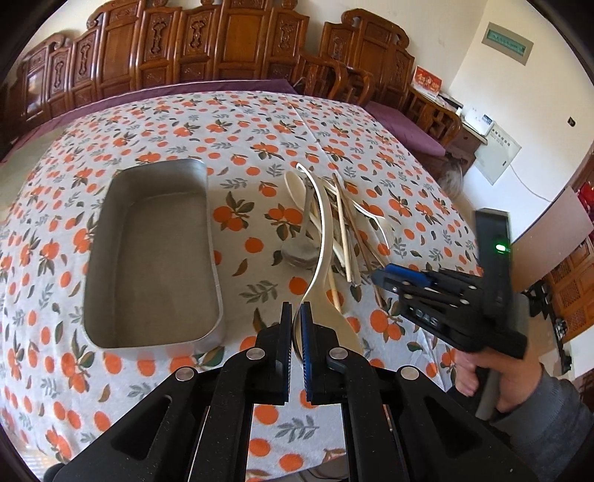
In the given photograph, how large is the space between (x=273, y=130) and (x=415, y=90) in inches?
55.26

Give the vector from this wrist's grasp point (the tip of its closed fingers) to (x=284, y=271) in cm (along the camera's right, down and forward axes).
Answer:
(-1.3, -1.4, 11.4)

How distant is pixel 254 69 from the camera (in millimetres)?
930

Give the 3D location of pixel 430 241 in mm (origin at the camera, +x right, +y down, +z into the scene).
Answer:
(226, -19, 337)

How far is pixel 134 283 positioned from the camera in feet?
0.629

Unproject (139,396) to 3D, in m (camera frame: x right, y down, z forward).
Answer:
(-0.139, 0.128, 0.135)

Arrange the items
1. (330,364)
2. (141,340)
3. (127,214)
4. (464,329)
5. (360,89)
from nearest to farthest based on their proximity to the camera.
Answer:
(330,364), (464,329), (141,340), (127,214), (360,89)

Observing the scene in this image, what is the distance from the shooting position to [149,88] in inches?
29.75

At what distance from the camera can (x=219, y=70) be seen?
2.877 ft

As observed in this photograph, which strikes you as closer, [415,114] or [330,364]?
[330,364]

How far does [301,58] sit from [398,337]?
4.376 ft

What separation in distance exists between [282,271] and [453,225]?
378mm

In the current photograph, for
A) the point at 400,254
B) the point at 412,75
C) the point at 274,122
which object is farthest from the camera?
the point at 412,75

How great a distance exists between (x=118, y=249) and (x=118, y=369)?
0.133 m

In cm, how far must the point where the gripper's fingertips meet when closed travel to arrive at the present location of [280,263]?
12.1

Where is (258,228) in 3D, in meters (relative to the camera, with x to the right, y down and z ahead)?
(-0.045, -0.029, 0.269)

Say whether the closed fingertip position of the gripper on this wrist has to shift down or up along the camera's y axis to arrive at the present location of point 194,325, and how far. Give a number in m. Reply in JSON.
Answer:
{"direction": "down", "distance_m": 0.033}

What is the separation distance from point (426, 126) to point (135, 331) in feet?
5.292

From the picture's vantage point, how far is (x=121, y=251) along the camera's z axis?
0.205 m

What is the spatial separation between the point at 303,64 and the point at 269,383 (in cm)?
135.2

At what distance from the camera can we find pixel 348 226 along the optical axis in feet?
0.990

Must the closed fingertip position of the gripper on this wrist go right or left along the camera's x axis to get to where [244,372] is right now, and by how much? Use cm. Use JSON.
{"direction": "left", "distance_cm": 1.7}

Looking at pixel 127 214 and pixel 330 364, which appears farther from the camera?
pixel 127 214

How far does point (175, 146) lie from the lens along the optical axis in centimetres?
32.8

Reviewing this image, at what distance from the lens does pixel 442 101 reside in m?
1.196

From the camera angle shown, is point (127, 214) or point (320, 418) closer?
point (320, 418)

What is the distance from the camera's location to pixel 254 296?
22.0 centimetres
